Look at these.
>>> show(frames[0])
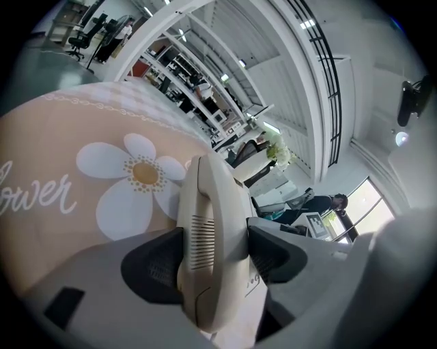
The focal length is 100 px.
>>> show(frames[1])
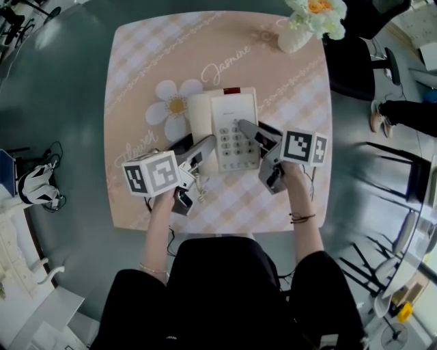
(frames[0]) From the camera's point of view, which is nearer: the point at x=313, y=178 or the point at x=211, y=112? The point at x=211, y=112.
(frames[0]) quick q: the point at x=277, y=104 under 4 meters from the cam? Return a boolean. True
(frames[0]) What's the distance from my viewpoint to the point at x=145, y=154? 0.151 meters.
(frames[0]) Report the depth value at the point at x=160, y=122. 0.243 meters.
